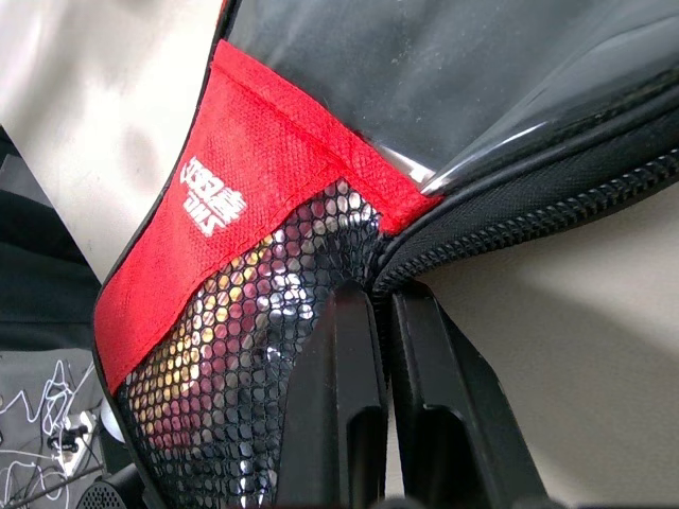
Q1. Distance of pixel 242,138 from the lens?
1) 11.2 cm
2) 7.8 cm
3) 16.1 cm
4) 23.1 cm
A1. 1)

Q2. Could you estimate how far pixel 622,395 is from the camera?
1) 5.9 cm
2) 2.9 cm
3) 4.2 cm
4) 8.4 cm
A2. 4)

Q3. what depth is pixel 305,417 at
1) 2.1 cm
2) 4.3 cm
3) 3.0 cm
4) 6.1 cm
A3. 4)

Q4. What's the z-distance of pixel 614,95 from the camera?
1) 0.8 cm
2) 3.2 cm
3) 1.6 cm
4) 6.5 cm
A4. 4)

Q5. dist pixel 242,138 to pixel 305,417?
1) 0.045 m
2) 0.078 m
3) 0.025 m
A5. 2)

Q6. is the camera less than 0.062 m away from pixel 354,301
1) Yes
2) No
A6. 2)

